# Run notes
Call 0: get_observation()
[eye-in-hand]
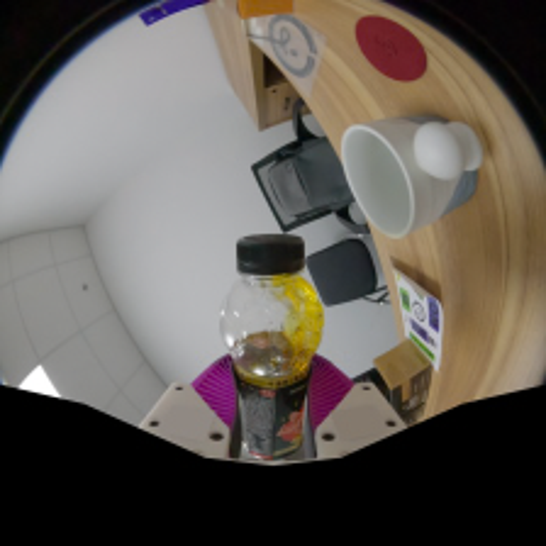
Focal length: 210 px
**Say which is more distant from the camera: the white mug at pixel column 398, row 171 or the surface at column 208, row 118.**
surface at column 208, row 118

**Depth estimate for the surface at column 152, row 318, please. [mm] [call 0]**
1663

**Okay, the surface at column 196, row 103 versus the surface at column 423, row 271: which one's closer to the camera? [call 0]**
surface at column 423, row 271

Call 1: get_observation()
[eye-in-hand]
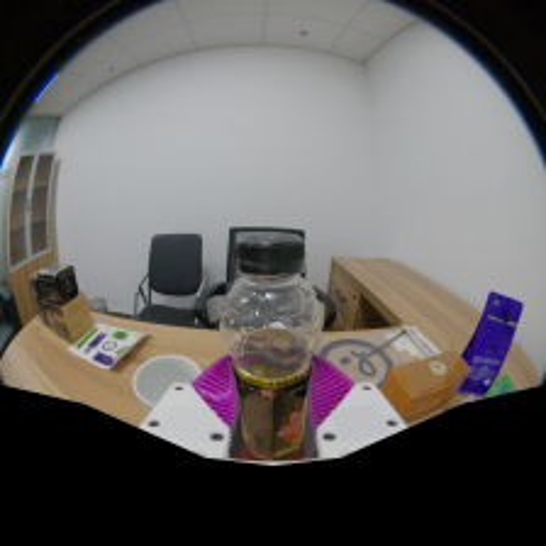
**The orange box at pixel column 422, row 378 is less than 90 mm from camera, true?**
No.

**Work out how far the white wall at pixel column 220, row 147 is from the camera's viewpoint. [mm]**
1319

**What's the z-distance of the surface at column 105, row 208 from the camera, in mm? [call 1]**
1353

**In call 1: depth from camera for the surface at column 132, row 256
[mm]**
1502

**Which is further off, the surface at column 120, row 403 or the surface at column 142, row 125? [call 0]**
surface at column 120, row 403

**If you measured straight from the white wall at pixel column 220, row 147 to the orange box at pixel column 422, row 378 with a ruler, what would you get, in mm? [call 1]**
1638

